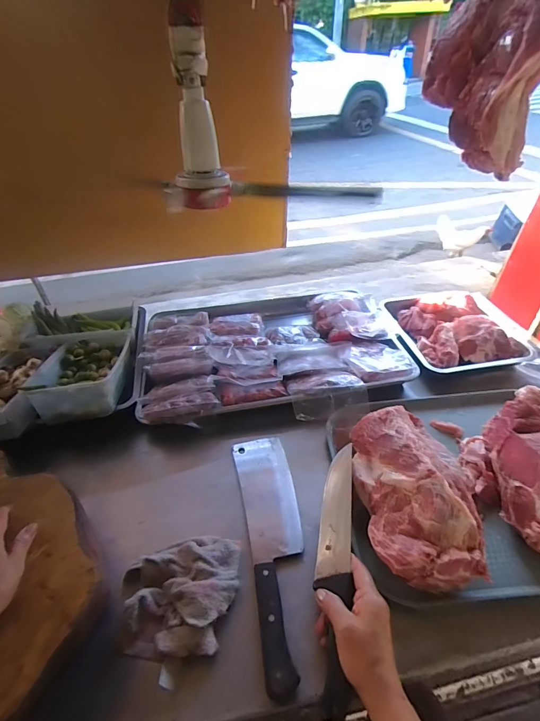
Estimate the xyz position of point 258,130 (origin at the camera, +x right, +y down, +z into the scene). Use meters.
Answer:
(-0.034, -0.656, 1.021)

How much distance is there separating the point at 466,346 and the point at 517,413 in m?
0.245

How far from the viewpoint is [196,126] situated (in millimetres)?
495

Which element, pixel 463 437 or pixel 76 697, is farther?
pixel 463 437

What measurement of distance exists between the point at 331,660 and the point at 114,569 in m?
0.329

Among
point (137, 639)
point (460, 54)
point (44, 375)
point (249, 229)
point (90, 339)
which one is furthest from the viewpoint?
point (249, 229)

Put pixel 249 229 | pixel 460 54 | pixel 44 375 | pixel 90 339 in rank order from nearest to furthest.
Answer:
pixel 460 54
pixel 44 375
pixel 90 339
pixel 249 229

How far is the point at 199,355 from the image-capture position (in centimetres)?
76.7

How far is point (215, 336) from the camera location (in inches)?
32.56

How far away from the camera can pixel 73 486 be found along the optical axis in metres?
0.626

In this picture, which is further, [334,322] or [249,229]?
[249,229]

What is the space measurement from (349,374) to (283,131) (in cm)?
80.3

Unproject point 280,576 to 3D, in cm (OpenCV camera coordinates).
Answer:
(1.5, 29.8, 49.4)

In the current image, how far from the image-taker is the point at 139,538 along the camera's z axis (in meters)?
0.562

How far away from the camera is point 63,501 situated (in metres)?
0.494

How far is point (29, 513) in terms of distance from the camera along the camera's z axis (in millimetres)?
479

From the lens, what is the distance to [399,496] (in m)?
0.500

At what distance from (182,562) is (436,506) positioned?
35.7 cm

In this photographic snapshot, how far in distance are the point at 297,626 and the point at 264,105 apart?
1177mm

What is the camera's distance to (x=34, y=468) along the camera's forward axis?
61.5 cm

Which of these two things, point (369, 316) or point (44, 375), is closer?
point (44, 375)

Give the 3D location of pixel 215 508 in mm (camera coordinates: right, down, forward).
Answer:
(-91, 247, 595)

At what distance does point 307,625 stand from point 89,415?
0.492 meters
